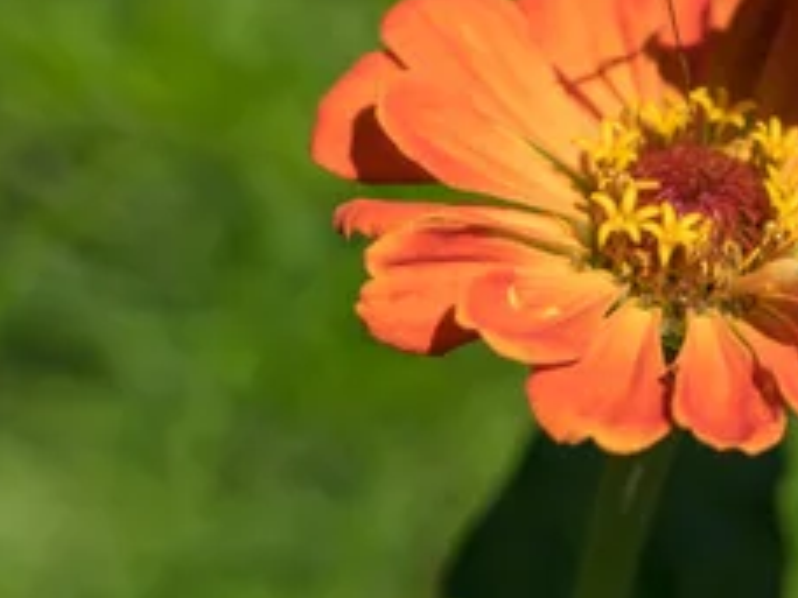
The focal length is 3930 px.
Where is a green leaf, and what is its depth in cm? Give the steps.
Position in the image: (673, 571)
Opposite edges: (446, 571), (785, 554)
Span in pixels = sqrt((785 - 446)**2 + (571 - 554)**2) = 339 px
True span ~ 2.8 cm
Depth = focal length * true span / span in pixels = 3930 * 2.8 / 339 = 32.5 cm
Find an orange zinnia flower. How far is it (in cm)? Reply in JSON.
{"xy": [694, 197], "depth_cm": 32.8}
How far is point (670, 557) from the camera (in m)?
0.323
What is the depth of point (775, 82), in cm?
33.4
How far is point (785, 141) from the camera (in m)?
0.332
